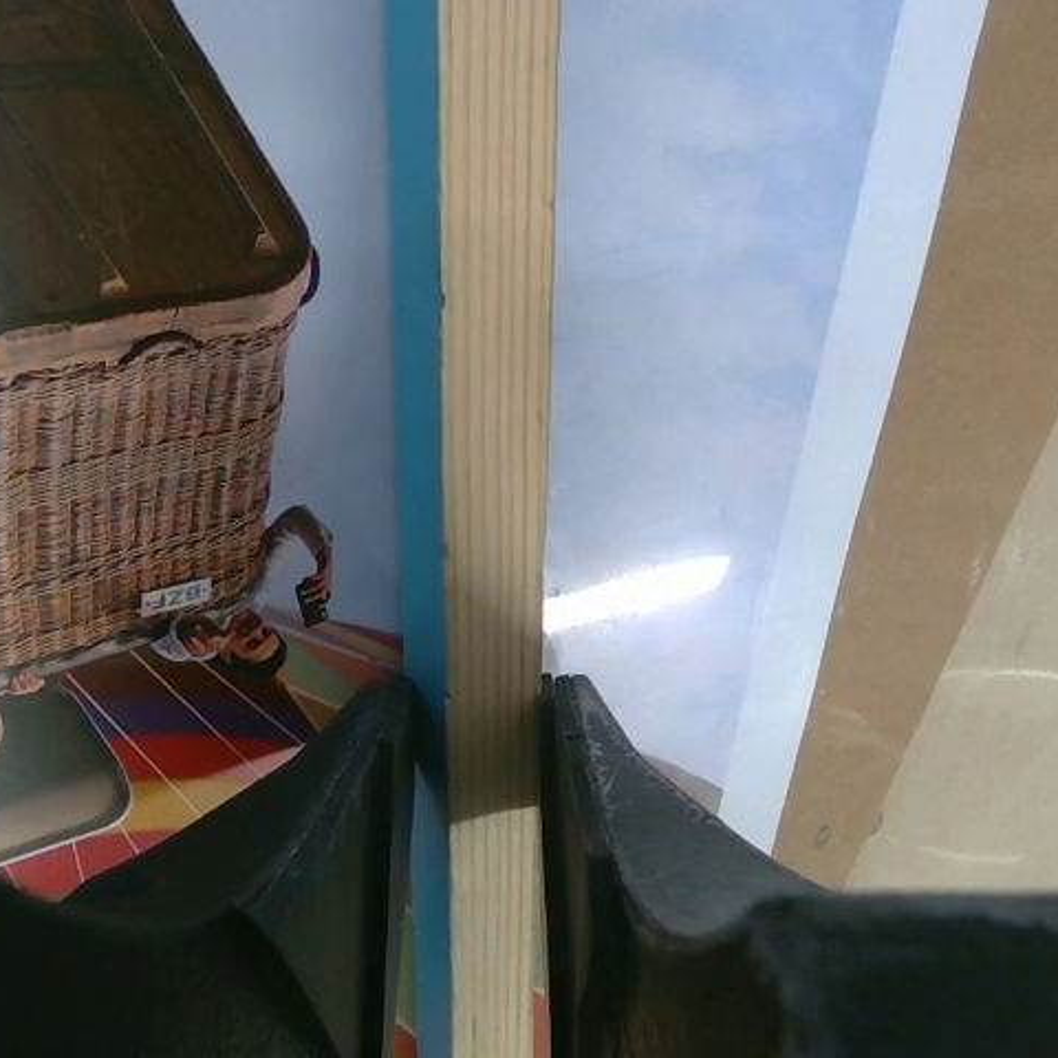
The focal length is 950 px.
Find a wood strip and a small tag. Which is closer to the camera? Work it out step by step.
Wood strip: pixel (494, 93), depth ≈ 10.8 cm
Small tag: pixel (177, 596), depth ≈ 13.1 cm
Comparison: 10.8 < 13.1
Closer to the camera: wood strip
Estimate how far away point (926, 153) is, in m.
0.16
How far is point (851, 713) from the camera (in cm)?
19.8
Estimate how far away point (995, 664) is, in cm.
21.6
